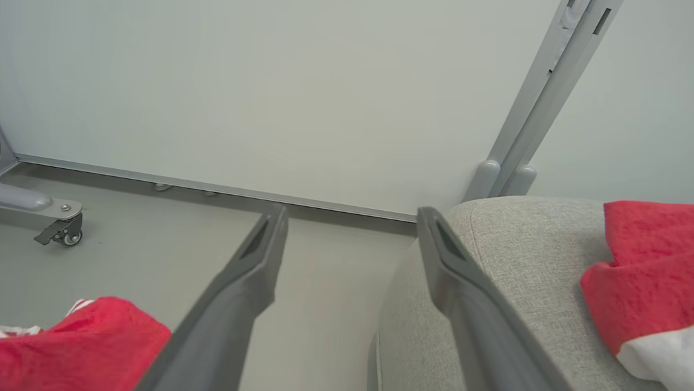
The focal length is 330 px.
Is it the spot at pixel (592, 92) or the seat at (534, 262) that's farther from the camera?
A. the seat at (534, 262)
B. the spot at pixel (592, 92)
B. the spot at pixel (592, 92)
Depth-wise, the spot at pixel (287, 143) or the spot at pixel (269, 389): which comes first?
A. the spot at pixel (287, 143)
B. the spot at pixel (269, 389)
B. the spot at pixel (269, 389)
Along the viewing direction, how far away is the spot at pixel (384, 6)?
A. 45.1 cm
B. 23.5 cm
A. 45.1 cm
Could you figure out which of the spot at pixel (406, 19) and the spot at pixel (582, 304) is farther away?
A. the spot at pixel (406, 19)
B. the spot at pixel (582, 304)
A. the spot at pixel (406, 19)
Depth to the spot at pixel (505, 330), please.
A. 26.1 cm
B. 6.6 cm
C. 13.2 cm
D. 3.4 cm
B. 6.6 cm
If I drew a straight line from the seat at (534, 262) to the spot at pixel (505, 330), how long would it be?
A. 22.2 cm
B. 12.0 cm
A. 22.2 cm
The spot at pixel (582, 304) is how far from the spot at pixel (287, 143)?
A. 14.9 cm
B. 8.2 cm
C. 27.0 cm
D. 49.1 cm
D. 49.1 cm
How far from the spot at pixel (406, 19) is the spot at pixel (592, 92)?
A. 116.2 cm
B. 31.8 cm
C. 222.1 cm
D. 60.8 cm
B. 31.8 cm
